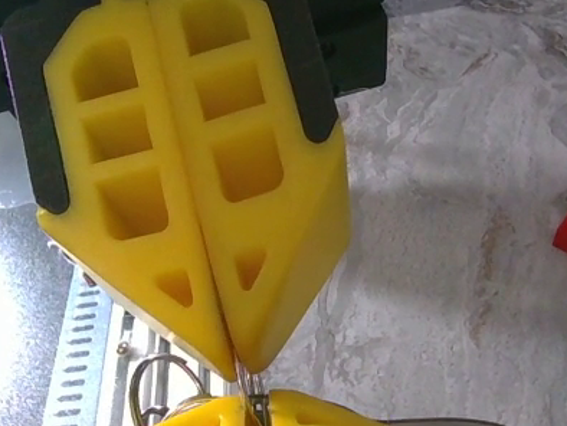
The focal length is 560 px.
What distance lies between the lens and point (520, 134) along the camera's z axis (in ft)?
1.63

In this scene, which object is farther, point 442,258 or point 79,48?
point 442,258

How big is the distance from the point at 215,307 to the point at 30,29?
5.7cm

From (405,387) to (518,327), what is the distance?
0.286ft

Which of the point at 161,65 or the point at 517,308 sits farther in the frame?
the point at 517,308

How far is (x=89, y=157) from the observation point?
0.09 m

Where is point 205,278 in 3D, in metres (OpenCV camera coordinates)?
(-0.012, 0.010, 0.085)

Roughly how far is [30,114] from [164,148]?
24mm

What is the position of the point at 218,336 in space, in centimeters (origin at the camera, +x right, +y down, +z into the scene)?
(-1.0, 1.8, 8.3)

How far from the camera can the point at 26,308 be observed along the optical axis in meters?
0.45

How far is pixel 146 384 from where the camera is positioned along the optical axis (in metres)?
0.39

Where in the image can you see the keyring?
[141,369]

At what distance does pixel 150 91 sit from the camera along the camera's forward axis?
90 mm

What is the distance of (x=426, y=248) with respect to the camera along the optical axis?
0.43 m

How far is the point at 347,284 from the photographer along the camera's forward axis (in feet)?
1.37

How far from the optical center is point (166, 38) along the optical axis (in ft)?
0.30

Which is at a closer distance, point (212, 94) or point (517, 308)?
point (212, 94)

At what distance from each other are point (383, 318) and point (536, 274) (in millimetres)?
112
